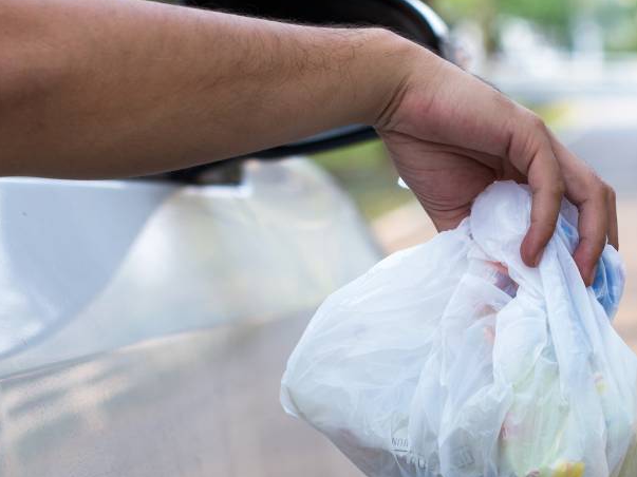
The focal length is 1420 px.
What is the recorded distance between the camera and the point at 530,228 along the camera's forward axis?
1458 mm

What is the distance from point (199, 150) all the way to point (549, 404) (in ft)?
1.36

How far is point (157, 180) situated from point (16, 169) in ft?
2.19

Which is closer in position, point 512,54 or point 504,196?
point 504,196

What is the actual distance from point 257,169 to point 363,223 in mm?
435

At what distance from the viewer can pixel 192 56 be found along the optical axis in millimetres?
1314

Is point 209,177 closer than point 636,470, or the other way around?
point 636,470

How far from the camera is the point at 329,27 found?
5.00ft

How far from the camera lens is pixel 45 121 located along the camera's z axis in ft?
4.06

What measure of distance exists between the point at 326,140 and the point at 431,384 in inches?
30.0

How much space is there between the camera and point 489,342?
142 cm

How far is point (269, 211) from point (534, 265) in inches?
33.5

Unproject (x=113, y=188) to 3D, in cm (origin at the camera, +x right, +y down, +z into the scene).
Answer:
(-24, -6, 169)

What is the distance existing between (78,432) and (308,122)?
38cm

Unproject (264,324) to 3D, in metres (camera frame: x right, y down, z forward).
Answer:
(-0.07, 0.12, 1.94)

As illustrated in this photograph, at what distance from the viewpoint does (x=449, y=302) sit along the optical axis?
146cm

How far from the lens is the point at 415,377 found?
1.44 metres

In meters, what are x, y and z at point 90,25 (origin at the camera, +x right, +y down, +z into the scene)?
(-0.20, -0.18, 1.24)

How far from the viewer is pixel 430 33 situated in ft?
6.67

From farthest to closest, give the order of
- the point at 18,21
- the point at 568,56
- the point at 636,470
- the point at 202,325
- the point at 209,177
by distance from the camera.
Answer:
the point at 568,56, the point at 209,177, the point at 202,325, the point at 636,470, the point at 18,21

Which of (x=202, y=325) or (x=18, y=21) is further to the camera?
(x=202, y=325)

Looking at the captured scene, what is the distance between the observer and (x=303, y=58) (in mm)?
1425

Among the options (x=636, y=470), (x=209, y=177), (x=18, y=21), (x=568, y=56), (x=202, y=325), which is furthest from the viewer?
(x=568, y=56)
